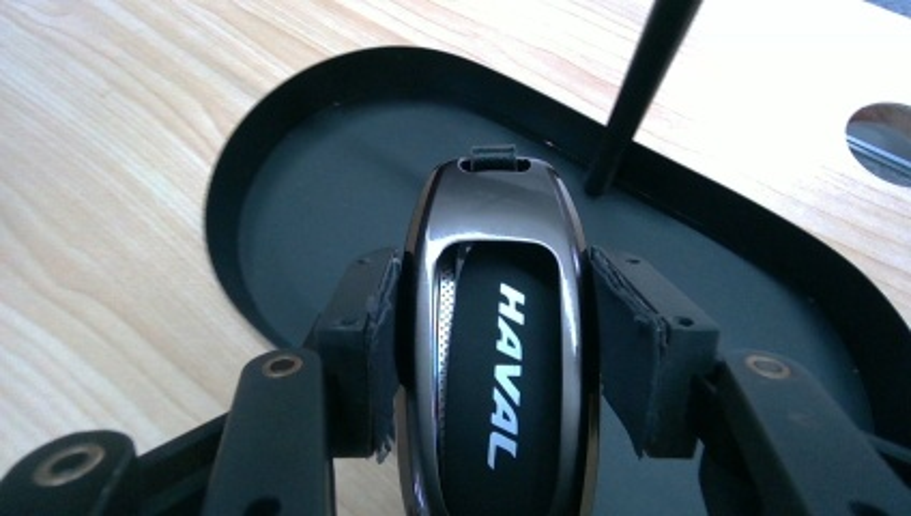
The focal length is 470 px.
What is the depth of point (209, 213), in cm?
20.2
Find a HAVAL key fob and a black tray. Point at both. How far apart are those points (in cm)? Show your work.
HAVAL key fob: at (497, 368), depth ~ 8.7 cm
Black tray: at (336, 147), depth ~ 24.1 cm
Difference in the image plane ~ 10.4 cm
Depth difference = 24.1 - 8.7 = 15.4 cm
Distance = sqrt(difference in the image plane**2 + depth difference**2) = sqrt(10.4**2 + 15.4**2) = 18.6 cm
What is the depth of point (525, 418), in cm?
8.5
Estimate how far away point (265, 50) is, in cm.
27.1
